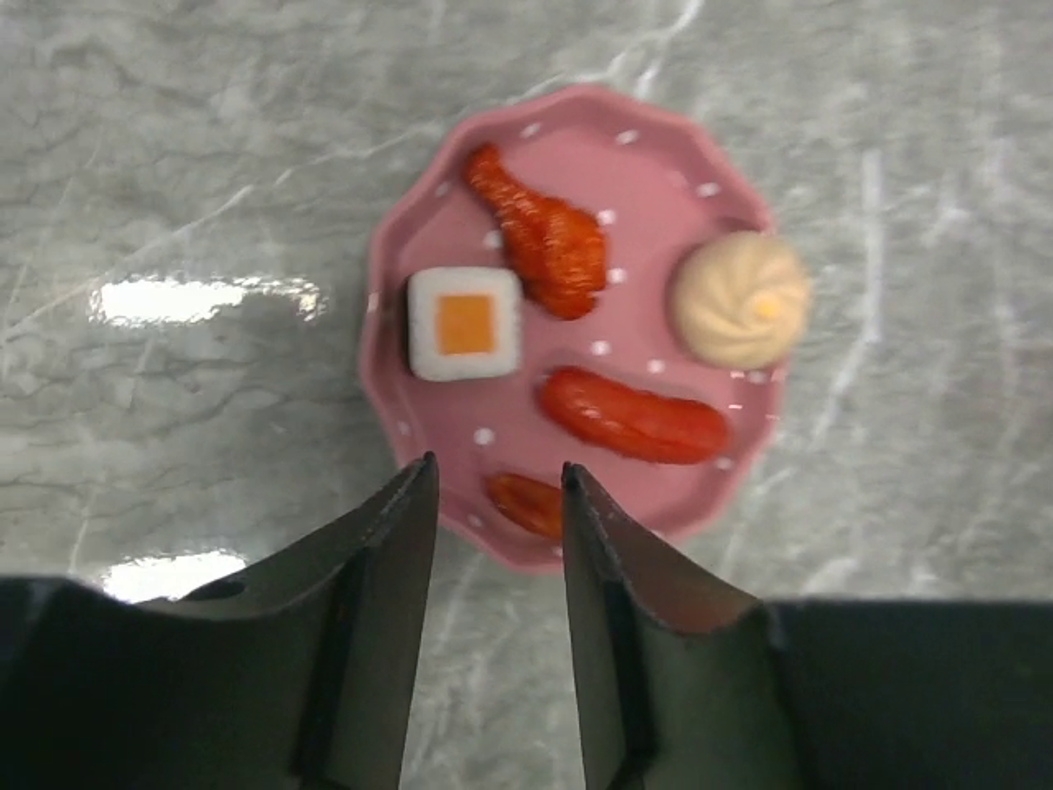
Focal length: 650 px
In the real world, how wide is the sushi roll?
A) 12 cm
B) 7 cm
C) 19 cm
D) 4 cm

D

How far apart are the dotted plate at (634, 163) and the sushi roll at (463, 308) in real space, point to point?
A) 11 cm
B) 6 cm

A

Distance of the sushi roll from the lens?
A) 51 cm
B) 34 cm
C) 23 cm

C

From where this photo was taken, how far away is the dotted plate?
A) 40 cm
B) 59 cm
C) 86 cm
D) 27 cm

D

